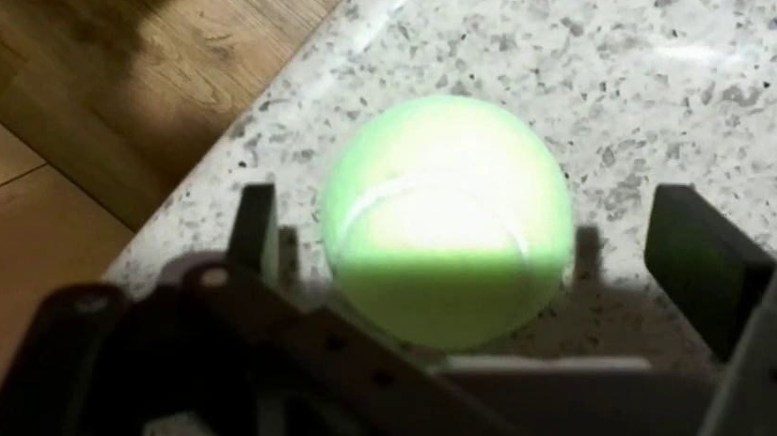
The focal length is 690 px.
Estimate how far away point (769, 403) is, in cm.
7.9
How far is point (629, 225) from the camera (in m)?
0.23
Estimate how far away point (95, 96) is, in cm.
110.9
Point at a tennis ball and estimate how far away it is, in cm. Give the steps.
Pixel: (449, 233)
Endpoints: (421, 99), (471, 346)
Apparent size = √((471 − 421)² + (346 − 99)²) = 252 px
True size ≈ 6.4 cm
Depth = focal length × true size ÷ apparent size = 690 × 6.4 ÷ 252 = 17.5 cm
